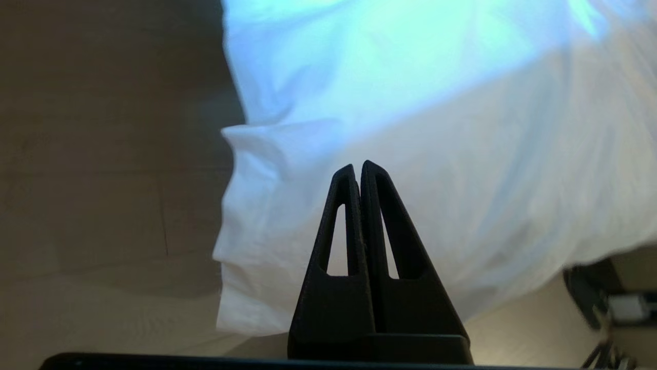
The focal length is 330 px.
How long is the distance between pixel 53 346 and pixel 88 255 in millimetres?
162

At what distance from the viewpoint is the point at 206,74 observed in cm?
91.1

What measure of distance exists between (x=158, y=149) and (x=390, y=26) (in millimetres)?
647

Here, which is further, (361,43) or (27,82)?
(27,82)

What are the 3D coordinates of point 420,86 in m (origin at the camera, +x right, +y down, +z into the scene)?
(0.094, -0.107, 0.349)

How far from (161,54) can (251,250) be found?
0.764 m

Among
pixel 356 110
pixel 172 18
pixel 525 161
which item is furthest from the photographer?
pixel 172 18

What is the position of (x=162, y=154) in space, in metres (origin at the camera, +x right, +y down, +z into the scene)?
(-0.402, -0.080, 0.785)

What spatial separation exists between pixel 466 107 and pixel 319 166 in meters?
0.194

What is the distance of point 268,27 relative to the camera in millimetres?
356

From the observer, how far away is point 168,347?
2.210 ft

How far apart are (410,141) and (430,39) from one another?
12.8 centimetres

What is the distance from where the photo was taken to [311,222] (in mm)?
315

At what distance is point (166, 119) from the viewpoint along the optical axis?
0.817 metres

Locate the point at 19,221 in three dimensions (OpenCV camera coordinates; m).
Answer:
(-0.583, 0.062, 0.612)

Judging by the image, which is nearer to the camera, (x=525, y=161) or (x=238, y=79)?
(x=238, y=79)

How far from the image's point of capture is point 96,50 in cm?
78.5

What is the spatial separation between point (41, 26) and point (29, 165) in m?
0.338

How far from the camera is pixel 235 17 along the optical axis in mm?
384

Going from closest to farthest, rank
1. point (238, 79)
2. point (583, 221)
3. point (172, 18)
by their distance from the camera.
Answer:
1. point (238, 79)
2. point (583, 221)
3. point (172, 18)

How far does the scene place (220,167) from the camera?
848 millimetres

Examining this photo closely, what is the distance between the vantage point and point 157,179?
2.499 ft

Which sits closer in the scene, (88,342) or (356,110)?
(356,110)
